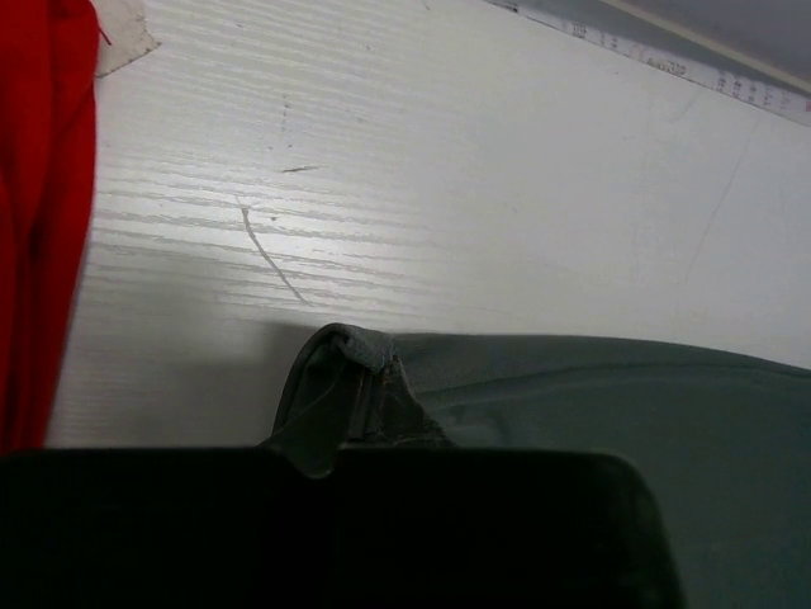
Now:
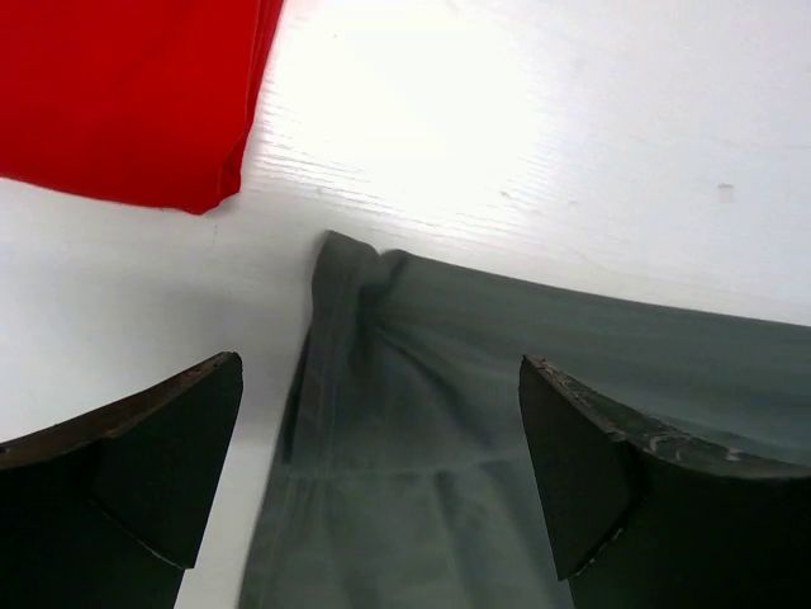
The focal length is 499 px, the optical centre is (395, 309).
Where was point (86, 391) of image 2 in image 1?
out of view
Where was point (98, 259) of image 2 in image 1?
out of view
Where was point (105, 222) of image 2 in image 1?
out of view
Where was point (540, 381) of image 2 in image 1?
on the gripper
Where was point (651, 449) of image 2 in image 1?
on the gripper
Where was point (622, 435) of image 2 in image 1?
on the gripper
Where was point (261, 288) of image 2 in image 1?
out of view
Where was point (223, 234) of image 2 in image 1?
out of view
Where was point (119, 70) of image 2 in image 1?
out of view
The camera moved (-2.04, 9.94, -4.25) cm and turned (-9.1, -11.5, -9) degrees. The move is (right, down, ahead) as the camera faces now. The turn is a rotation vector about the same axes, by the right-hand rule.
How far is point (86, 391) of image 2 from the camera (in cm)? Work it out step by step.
Match in image 1: out of view, so can't triangulate
Estimated depth ≈ 24.0 cm
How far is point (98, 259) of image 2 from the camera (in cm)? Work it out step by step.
Match in image 1: out of view, so can't triangulate
Estimated depth ≈ 22.5 cm
